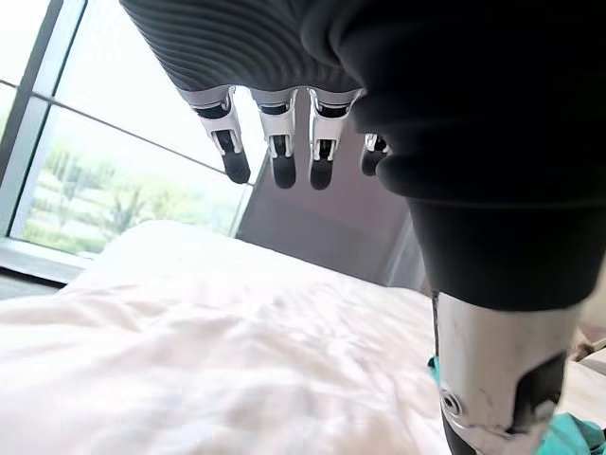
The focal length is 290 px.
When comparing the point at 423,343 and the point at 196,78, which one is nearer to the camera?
the point at 196,78

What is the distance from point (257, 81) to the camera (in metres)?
0.09

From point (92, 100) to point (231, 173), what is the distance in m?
1.88

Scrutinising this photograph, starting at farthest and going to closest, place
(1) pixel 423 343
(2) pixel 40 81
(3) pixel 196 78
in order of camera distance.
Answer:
(2) pixel 40 81, (1) pixel 423 343, (3) pixel 196 78

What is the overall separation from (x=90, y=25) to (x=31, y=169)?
31.57 inches

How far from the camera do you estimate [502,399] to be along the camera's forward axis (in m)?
0.07

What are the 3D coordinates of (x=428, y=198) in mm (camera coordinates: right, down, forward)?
(25, -8, 61)

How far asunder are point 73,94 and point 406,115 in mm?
2039

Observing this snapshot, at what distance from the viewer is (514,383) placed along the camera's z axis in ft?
0.23

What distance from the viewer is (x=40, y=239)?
160.1 centimetres

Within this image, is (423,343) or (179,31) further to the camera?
(423,343)

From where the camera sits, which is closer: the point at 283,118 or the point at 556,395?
the point at 556,395

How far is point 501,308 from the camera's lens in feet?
0.21

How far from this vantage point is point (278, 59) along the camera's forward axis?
77 millimetres

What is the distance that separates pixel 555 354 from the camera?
6.6 centimetres

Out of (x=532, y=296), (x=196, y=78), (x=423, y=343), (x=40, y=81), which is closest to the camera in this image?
(x=532, y=296)

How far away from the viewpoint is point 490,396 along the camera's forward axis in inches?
2.85

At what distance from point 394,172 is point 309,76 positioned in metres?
0.04

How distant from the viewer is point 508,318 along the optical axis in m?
0.07

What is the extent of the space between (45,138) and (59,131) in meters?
0.07

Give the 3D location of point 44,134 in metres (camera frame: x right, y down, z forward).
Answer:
(-1.390, -0.532, 1.491)

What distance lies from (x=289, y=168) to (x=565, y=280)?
0.504ft

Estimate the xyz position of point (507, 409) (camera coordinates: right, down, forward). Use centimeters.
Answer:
(4.9, 4.3, 7.2)
